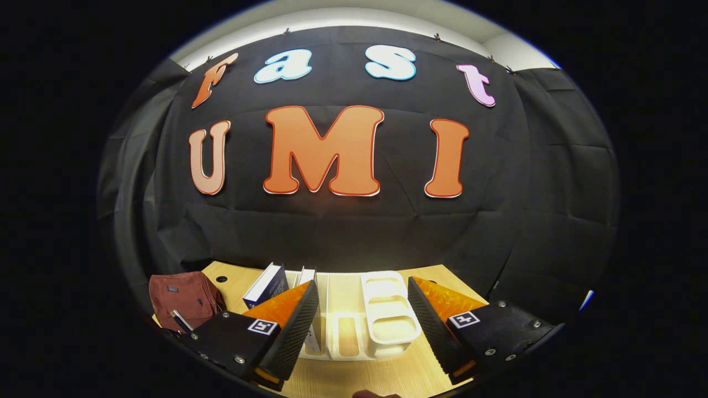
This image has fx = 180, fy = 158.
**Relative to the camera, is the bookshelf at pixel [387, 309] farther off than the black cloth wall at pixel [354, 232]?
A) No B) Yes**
A

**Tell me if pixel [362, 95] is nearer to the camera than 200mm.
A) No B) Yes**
A

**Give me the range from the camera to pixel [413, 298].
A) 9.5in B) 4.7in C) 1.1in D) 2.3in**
B

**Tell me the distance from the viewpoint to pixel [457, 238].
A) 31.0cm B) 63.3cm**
B

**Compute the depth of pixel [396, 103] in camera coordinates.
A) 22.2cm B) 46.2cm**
B

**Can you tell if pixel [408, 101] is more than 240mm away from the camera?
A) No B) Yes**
B

